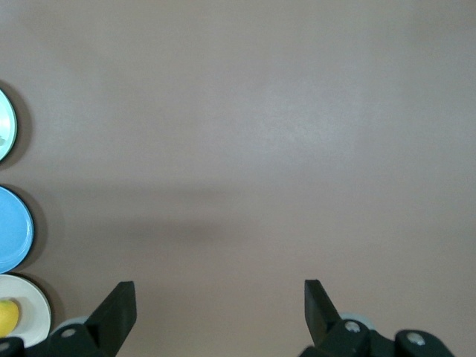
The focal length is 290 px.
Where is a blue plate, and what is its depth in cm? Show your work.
Position in the image: (15, 217)
Endpoints: (16, 195), (16, 265)
Apparent size = 265 - 195 = 70 px
Physical size ≈ 15.2 cm
Distance = focal length · physical size / apparent size = 290 · 15.2 / 70 = 63.0 cm
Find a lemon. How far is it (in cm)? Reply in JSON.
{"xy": [13, 315], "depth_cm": 59.5}
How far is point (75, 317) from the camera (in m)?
0.640
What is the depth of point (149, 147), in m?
0.601
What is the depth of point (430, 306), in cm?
62.1
